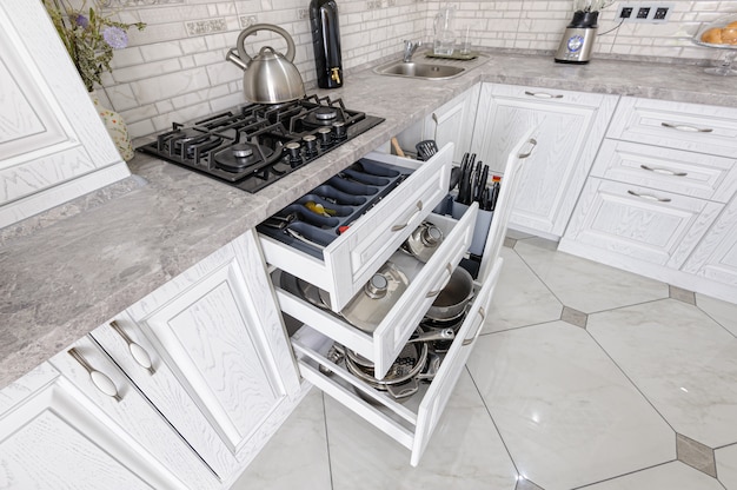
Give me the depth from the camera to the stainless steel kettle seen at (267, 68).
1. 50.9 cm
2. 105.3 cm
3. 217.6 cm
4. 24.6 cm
2
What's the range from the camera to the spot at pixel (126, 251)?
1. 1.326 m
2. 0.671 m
2
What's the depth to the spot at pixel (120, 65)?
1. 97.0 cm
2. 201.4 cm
1
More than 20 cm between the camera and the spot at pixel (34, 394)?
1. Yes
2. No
1
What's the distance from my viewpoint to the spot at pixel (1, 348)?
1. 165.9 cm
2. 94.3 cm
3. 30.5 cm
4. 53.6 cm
4
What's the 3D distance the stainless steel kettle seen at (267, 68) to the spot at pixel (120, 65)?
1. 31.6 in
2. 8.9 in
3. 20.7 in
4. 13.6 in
4
